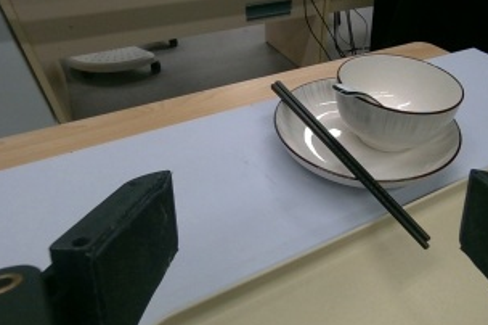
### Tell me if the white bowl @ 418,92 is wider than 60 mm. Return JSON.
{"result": true}

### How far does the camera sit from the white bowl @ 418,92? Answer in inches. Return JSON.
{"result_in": 14}

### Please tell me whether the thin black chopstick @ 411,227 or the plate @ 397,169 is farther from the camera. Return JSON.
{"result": "plate"}

